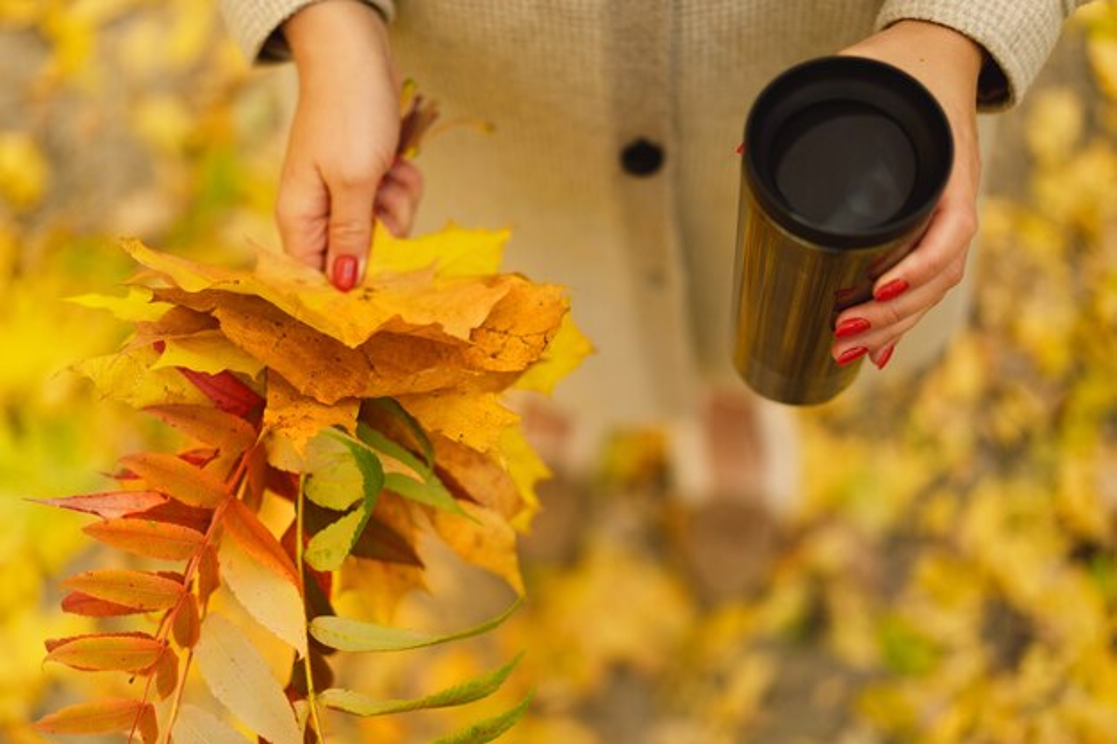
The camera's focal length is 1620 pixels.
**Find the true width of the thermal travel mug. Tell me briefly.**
The width of the thermal travel mug is 0.074 metres.

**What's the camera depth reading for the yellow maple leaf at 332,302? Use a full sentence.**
From where the picture was taken, the yellow maple leaf at 332,302 is about 0.705 metres away.

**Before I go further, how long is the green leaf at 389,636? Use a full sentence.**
Lengthwise, the green leaf at 389,636 comes in at around 0.083 metres.

